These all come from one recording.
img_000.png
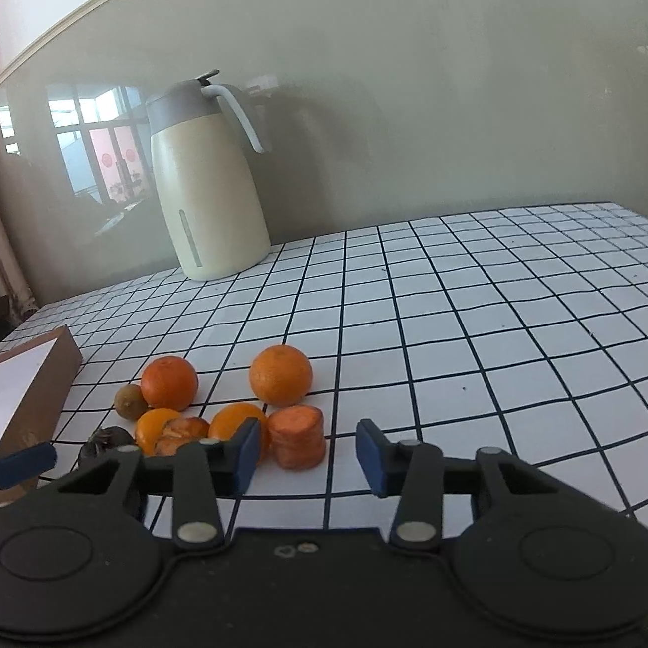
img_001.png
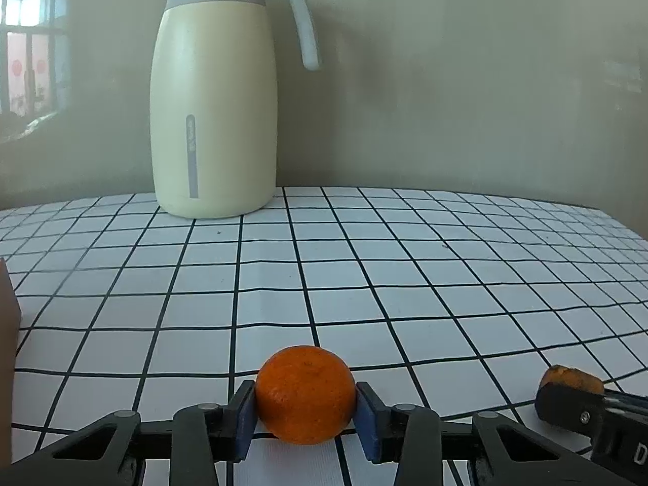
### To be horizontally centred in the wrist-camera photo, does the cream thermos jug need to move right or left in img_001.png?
right

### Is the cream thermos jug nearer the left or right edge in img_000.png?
left

